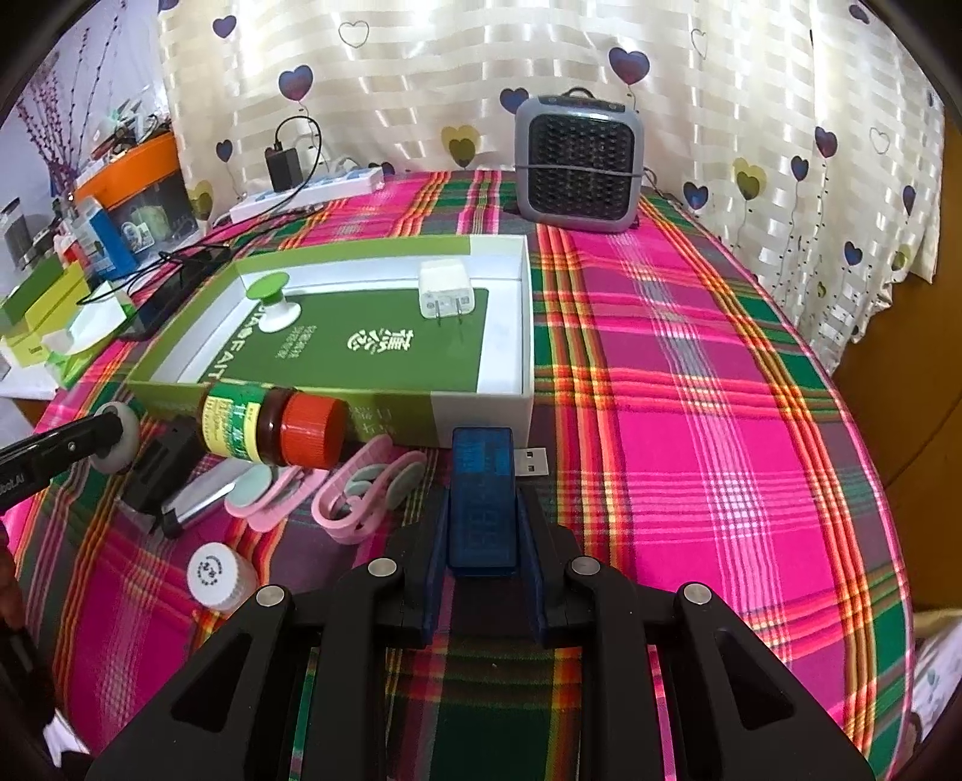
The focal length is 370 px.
In the camera's view, which way would the grey heater at column 578, row 166 need to slide to line up with the white cap at column 213, row 574: left or right?
=> left
Which way would a fan aimed from the green-and-white suction knob at column 270, row 301 at the grey heater at column 578, row 166 push the air, left or right as seen by the camera?
=> right
Suppose a half-photo thumbnail must exclude the green-and-white suction knob at column 270, row 301. Which half, right or left, should it show?
=> right
If columns are counted from the image's right edge, is the red cap at column 315, row 431's column number minus the black block at column 163, row 456's negative or positive?
=> negative
To nest the white cap at column 213, row 574 onto the blue USB stick at column 483, row 462, which horizontal direction must the white cap at column 213, row 574 move as the camera sees it: right or left?
=> right
To shift a digital zoom from framing the black block at column 163, row 456 to framing the red cap at column 315, row 431, which horizontal direction must the view pan in the image, left or right?
=> right
